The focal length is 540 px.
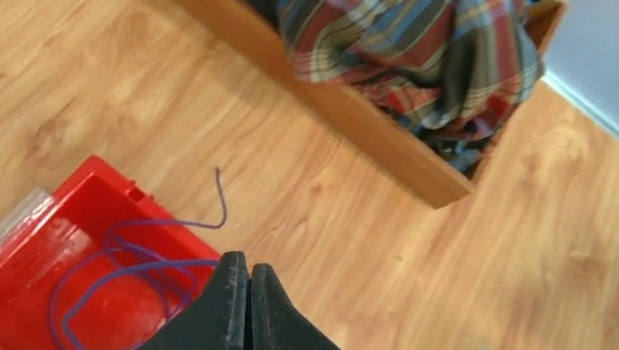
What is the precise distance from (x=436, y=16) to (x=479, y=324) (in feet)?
0.820

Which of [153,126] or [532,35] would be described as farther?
[532,35]

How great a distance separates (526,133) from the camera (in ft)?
1.833

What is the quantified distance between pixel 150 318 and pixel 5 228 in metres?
0.120

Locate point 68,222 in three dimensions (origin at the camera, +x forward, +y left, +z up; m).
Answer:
(0.319, 0.149, -0.029)

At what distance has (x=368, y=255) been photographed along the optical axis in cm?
44.0

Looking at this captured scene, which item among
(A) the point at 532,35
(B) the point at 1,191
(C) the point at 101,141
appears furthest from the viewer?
(A) the point at 532,35

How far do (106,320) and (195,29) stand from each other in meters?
0.246

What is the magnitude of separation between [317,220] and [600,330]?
286 millimetres

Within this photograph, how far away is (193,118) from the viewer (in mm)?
422

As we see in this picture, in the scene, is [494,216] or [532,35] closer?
[494,216]

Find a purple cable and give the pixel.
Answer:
(124, 267)

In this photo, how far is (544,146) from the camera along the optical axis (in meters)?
0.562

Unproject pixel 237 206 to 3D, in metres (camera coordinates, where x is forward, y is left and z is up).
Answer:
(0.410, 0.055, -0.024)

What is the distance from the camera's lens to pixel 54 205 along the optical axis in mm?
280

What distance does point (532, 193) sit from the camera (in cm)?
53.4

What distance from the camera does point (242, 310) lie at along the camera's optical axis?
0.104m

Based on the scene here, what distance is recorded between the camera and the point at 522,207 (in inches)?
20.59
